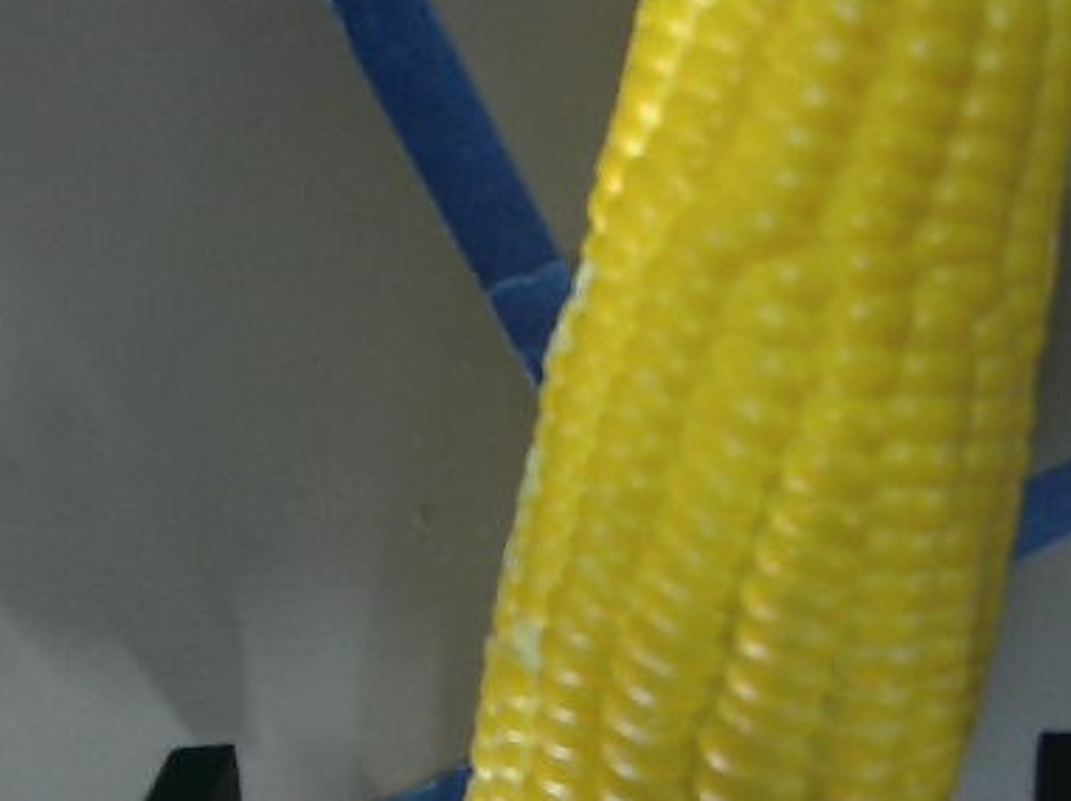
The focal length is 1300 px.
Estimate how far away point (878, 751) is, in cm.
12.2
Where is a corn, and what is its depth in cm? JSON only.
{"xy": [799, 465], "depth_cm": 11.6}
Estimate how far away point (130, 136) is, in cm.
14.3
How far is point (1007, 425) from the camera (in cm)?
12.1
